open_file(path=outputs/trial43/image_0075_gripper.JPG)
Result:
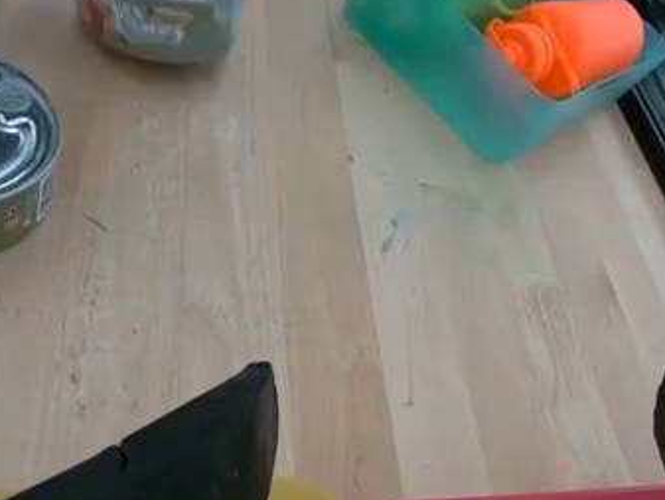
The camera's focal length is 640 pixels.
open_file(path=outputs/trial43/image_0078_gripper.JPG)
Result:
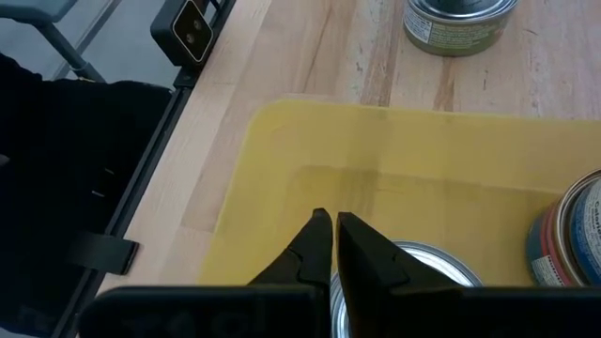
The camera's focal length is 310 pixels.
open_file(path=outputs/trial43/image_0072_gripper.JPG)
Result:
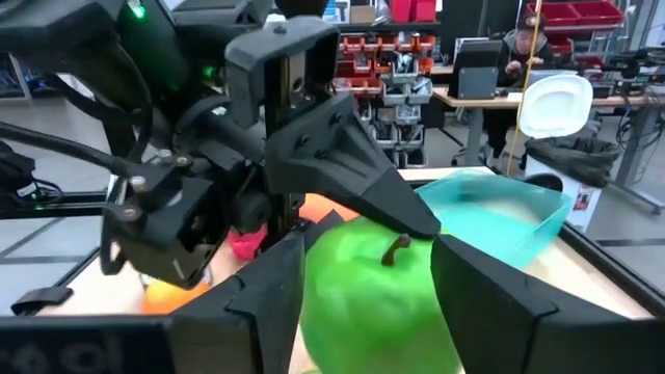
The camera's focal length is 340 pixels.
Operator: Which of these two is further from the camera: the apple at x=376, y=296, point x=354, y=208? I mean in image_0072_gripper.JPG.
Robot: I think point x=354, y=208.
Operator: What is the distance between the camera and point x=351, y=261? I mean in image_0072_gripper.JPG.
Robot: It's about 13.4cm away.
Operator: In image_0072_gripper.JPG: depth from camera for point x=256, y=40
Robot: Depth: 12.9cm.
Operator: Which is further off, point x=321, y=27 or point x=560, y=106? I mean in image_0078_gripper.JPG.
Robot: Looks like point x=321, y=27.
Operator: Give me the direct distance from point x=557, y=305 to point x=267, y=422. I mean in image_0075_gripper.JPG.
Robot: It comes to 31.6cm.
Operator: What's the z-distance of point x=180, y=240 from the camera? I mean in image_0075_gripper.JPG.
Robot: Roughly 30.0cm.
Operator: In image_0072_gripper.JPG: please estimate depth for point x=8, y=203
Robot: Maybe 61.0cm.
